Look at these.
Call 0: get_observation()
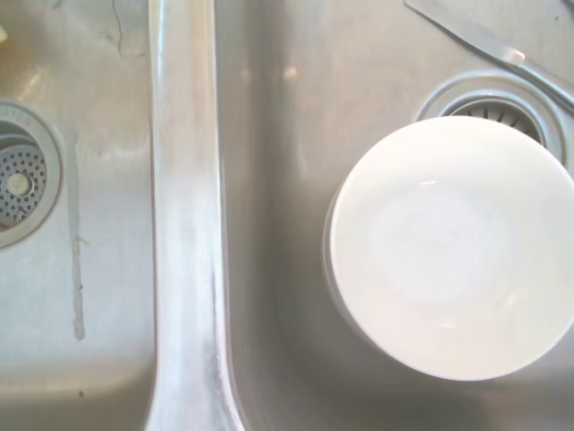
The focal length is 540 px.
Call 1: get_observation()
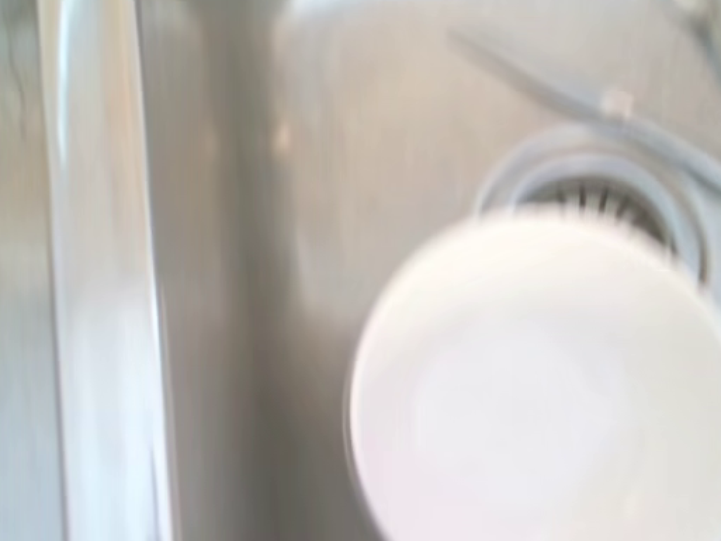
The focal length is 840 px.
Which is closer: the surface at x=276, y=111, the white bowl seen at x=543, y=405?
The white bowl seen at x=543, y=405.
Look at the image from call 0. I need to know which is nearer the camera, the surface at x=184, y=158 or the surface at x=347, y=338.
The surface at x=184, y=158.
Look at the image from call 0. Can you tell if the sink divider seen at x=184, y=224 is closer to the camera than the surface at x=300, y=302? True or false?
True.
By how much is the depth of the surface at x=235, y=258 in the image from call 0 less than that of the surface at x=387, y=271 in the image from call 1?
19.0 cm.
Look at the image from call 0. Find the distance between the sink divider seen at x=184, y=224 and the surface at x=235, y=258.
3.5 cm.
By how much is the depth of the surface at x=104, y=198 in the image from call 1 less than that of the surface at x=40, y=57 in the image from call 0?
20.6 cm.
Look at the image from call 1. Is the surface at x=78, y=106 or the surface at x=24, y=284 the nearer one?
The surface at x=78, y=106.
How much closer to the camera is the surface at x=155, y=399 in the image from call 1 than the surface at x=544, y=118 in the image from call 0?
19.7 cm.
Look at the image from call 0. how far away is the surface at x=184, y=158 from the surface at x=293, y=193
20.4 cm.
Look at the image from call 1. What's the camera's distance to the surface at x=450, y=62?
45.0 cm.
